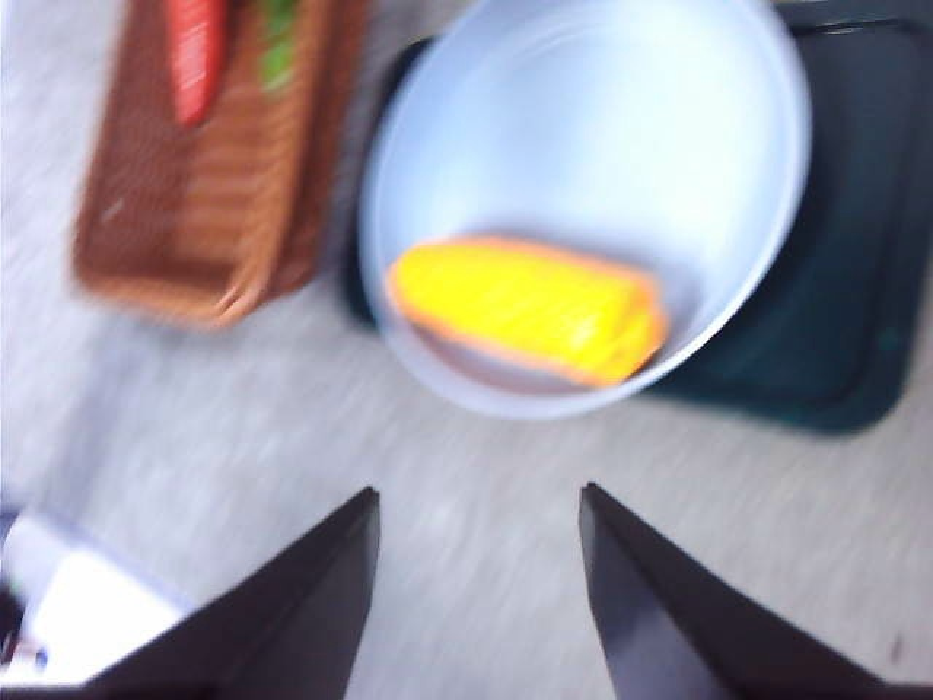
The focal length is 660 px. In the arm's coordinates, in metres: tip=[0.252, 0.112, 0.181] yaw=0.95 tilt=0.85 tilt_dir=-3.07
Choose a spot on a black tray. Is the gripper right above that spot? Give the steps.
Black tray: pixel (814, 353)
Where the gripper would land: (724, 514)
Error right in the picture ≈ 0.037 m
Error up in the picture ≈ 0.056 m
Picture right, in the arm's axes = (cos(yaw), sin(yaw)) = (cos(0.95), sin(0.95)) = (0.582, 0.813)
Picture up, in the arm's axes = (-sin(yaw), cos(yaw)) = (-0.813, 0.582)
Move = error right · picture right + error up · picture up = 0.037 · (0.582, 0.813) + 0.056 · (-0.813, 0.582) = (-0.024, 0.063) m
Goal = tip + move = (0.252, 0.112) + (-0.024, 0.063) = (0.228, 0.175) m
Length of the move = √((-0.024)² + 0.063²) = 0.067 m
Lined up (within 0.02 m)? 0.067 ≥ 0.02, so no
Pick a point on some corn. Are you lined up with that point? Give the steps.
Corn: pixel (578, 317)
Where the gripper would land: (724, 514)
Error right in the picture ≈ -0.030 m
Error up in the picture ≈ 0.068 m
Picture right, in the arm's axes = (cos(yaw), sin(yaw)) = (cos(0.95), sin(0.95)) = (0.582, 0.813)
Picture up, in the arm's axes = (-sin(yaw), cos(yaw)) = (-0.813, 0.582)
Move = error right · picture right + error up · picture up = -0.030 · (0.582, 0.813) + 0.068 · (-0.813, 0.582) = (-0.073, 0.015) m
Goal = tip + move = (0.252, 0.112) + (-0.073, 0.015) = (0.179, 0.127) m
Length of the move = √((-0.073)² + 0.015²) = 0.075 m
Lined up (within 0.02 m)? 0.075 ≥ 0.02, so no
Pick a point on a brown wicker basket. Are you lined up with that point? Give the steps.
Brown wicker basket: pixel (198, 219)
Where the gripper would land: (724, 514)
Error right in the picture ≈ -0.327 m
Error up in the picture ≈ 0.192 m
Picture right, in the arm's axes = (cos(yaw), sin(yaw)) = (cos(0.95), sin(0.95)) = (0.582, 0.813)
Picture up, in the arm's axes = (-sin(yaw), cos(yaw)) = (-0.813, 0.582)
Move = error right · picture right + error up · picture up = -0.327 · (0.582, 0.813) + 0.192 · (-0.813, 0.582) = (-0.346, -0.154) m
Goal = tip + move = (0.252, 0.112) + (-0.346, -0.154) = (-0.094, -0.042) m
Length of the move = √((-0.346)² + (-0.154)²) = 0.379 m
Lined up (within 0.02 m)? 0.379 ≥ 0.02, so no
